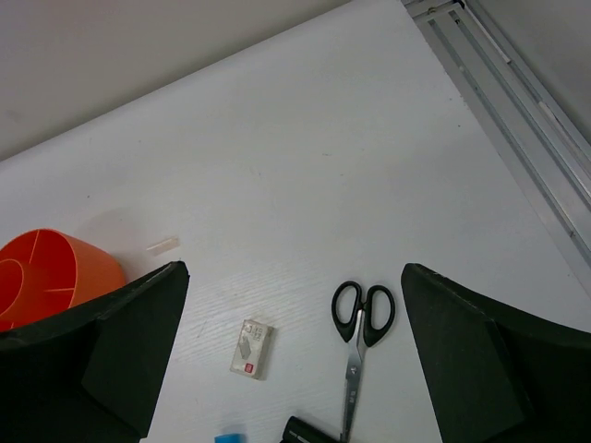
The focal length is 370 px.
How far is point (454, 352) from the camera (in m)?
0.100
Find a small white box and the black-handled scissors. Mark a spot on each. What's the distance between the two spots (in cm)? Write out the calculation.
Small white box: pixel (250, 347), depth ≈ 38.1 cm
Black-handled scissors: pixel (360, 327), depth ≈ 36.8 cm
Offset across the image ≈ 11.6 cm
Depth offset = 38.1 − 36.8 = 1.3 cm
Total distance = √(offset across the image² + depth offset²) = √(11.6² + 1.3²) = 11.7 cm
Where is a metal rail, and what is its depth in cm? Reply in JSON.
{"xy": [517, 121], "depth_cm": 42.5}
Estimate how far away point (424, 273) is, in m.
0.127
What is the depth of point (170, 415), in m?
0.392
